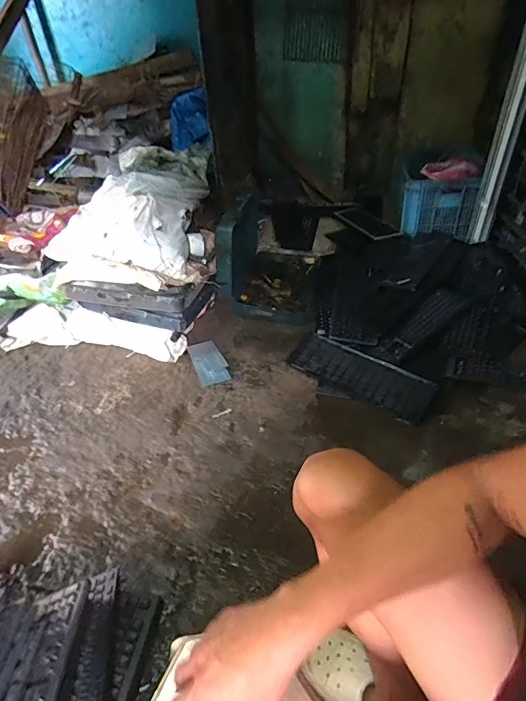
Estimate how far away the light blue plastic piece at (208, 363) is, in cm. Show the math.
Edge pixels: (201, 342), (218, 384)
True size ≈ 15.1 cm
Size in the image = √((218 - 201)² + (384 - 342)²) = 45 px
Focal length ≈ 420 px
Distance from the camera = focal length × true size / size in the image = 420 × 15.1 / 45 = 140.9 cm
